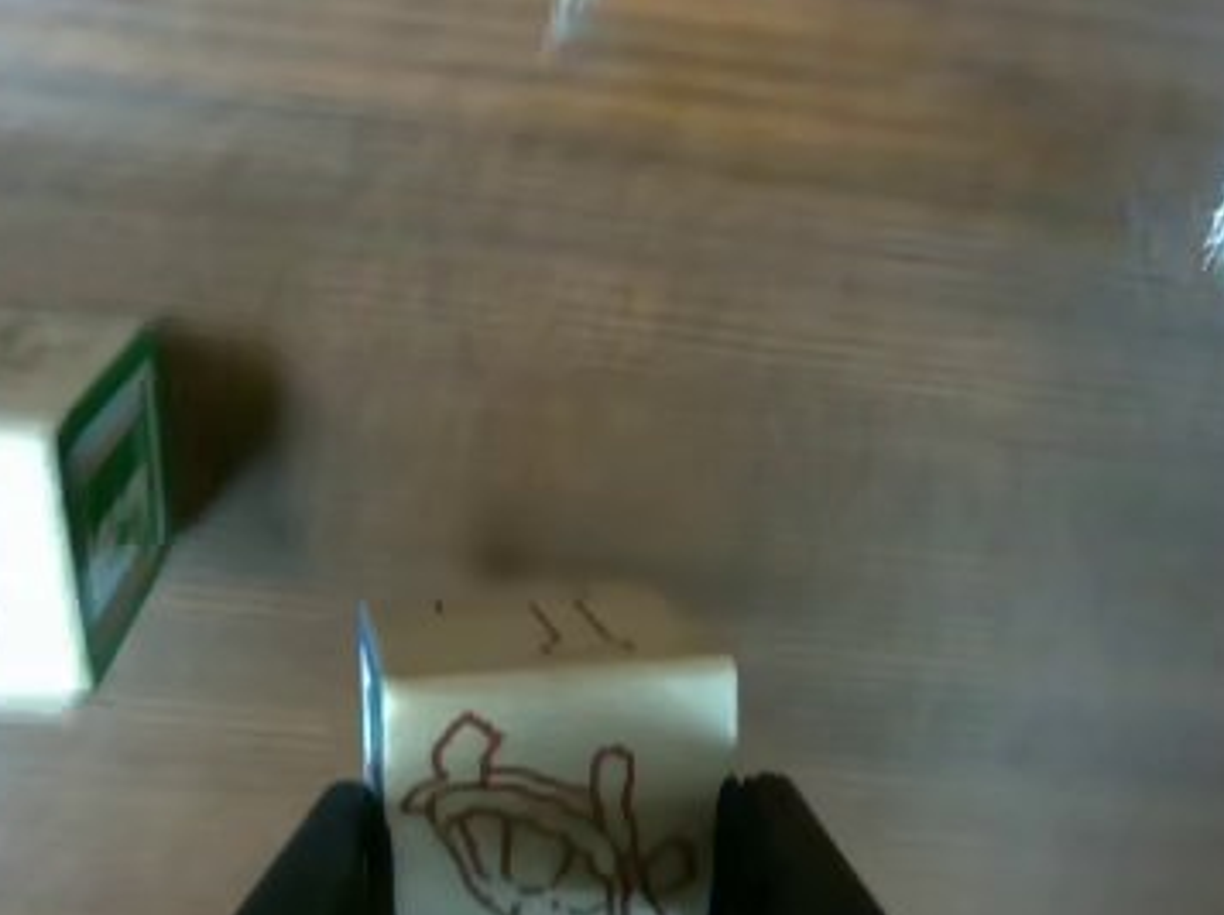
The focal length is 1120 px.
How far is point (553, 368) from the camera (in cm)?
12.5
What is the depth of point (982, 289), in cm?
12.1
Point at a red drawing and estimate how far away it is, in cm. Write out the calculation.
Position in the image: (536, 831)
Edge pixels: (413, 792), (693, 872)
Size in the image = √((693 - 413)² + (872 - 792)²) = 291 px
True size ≈ 2.5 cm
Distance from the camera = focal length × true size / size in the image = 1120 × 2.5 / 291 = 9.6 cm
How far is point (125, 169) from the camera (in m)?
0.11
